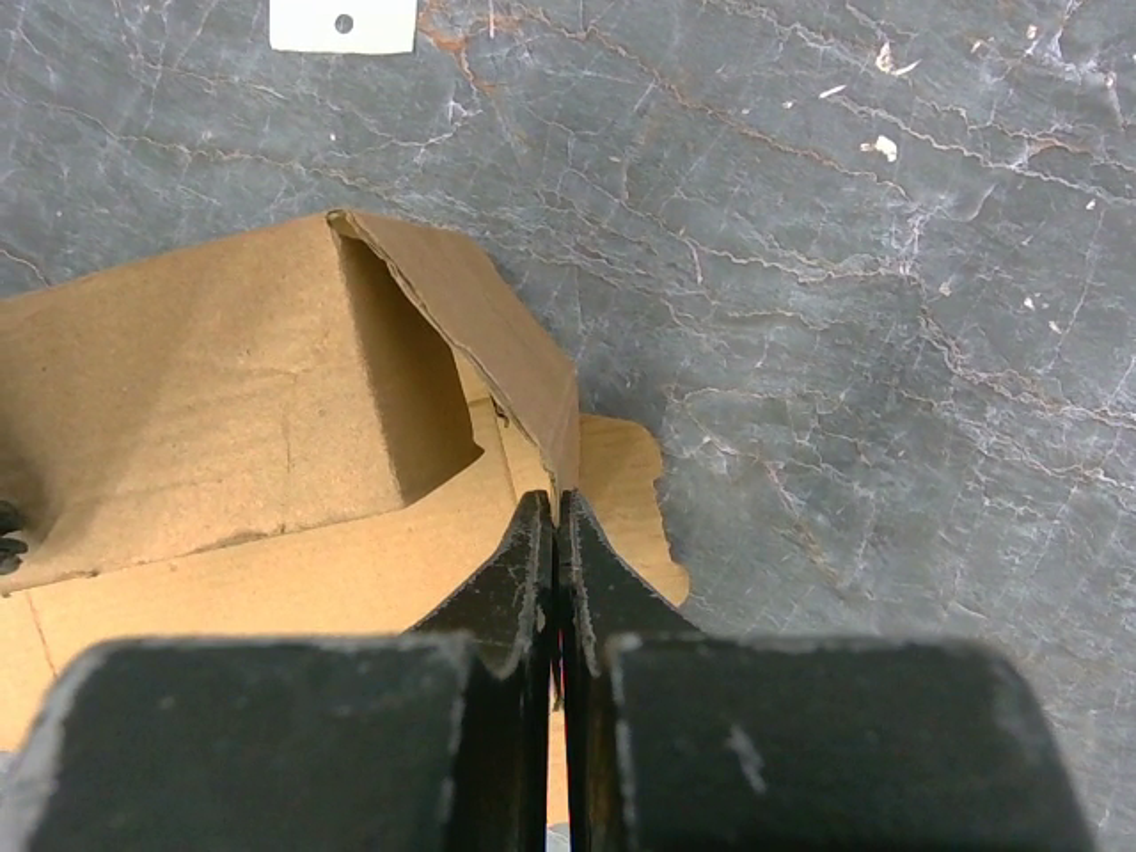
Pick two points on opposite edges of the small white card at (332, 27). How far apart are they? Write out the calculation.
True size ≈ 4.5 cm
Endpoints: (270, 27), (416, 27)
Apparent size = 416 - 270 = 146 px
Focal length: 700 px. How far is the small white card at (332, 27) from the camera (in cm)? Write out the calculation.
Distance from the camera = focal length · true size / apparent size = 700 · 4.5 / 146 = 21.6 cm
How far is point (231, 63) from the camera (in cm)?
21.1
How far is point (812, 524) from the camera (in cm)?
21.9
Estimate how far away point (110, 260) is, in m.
0.220
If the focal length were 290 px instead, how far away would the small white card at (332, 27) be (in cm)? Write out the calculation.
Distance from the camera = focal length · true size / apparent size = 290 · 4.5 / 146 = 8.9 cm
